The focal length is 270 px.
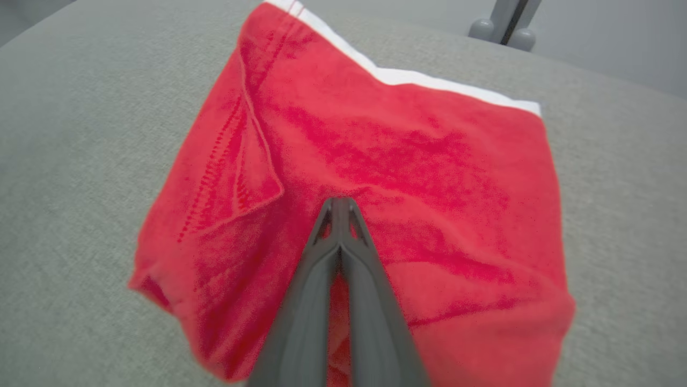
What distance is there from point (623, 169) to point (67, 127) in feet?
1.292

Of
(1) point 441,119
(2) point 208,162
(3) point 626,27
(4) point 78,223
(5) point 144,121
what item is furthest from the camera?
(3) point 626,27

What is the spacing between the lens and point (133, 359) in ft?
0.390

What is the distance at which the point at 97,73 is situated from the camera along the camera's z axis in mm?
234

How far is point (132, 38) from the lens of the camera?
26.8 centimetres

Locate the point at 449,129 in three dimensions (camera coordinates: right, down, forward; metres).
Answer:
(0.053, -0.030, 0.129)

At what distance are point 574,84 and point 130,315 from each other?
1.087ft

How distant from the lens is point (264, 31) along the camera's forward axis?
0.124 metres

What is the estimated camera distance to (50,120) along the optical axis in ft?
0.674

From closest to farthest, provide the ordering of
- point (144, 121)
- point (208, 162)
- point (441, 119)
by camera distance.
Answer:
point (208, 162)
point (441, 119)
point (144, 121)

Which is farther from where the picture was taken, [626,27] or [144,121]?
[626,27]

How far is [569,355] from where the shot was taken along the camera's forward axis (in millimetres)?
106

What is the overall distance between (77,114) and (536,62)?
1.265 feet

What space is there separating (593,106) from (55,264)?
36.8 cm

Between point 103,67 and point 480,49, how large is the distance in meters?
0.350

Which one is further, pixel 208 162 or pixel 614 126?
pixel 614 126

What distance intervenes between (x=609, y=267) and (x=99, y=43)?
46.3cm

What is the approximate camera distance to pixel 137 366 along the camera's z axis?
0.117 meters

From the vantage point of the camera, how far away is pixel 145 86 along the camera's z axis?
216 millimetres

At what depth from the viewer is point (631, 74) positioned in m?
0.398

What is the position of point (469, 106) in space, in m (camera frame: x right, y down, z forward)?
(0.067, -0.043, 0.136)

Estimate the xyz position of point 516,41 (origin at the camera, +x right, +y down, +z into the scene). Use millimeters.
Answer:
(301, -256, 443)
